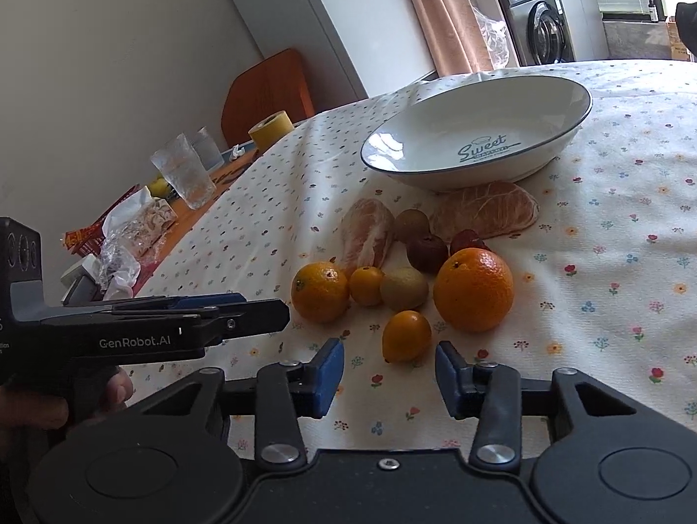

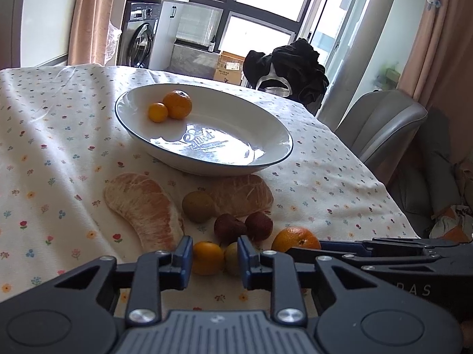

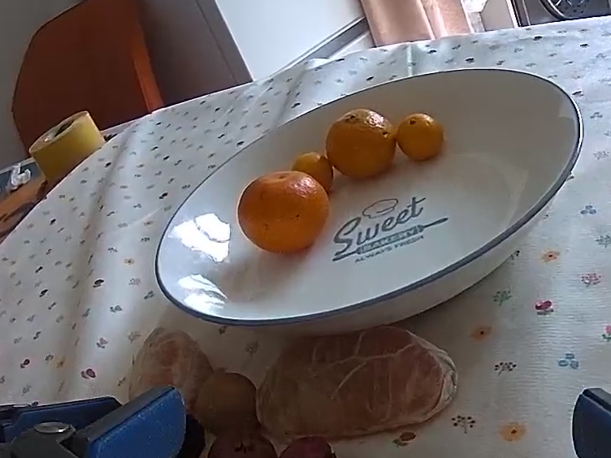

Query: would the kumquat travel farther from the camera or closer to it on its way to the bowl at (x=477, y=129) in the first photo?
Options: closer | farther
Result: farther
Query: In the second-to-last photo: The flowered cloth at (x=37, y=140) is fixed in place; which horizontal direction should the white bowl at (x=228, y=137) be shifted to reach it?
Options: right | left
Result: left
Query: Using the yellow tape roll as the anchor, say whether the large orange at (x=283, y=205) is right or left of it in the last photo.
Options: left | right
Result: right
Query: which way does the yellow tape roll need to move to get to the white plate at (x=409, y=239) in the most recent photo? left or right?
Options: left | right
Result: right
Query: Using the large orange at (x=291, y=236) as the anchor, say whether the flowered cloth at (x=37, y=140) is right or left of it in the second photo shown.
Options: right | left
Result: left
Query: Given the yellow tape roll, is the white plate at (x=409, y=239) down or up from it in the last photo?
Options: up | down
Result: down
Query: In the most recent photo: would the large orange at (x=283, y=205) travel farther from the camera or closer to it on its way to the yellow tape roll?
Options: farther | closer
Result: farther
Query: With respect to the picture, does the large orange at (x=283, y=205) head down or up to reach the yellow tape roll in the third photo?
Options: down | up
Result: up
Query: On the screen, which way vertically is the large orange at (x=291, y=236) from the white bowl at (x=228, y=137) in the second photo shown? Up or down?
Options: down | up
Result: down
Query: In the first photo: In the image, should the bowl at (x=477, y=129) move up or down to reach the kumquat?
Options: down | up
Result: down
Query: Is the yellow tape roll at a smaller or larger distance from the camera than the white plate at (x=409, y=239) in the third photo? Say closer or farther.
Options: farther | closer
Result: farther
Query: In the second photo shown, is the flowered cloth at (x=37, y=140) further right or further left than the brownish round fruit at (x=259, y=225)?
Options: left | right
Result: left
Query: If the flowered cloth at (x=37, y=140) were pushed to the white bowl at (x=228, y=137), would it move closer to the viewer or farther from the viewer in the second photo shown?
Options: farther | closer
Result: farther
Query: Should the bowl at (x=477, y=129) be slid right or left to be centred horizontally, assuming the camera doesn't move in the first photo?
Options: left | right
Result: left
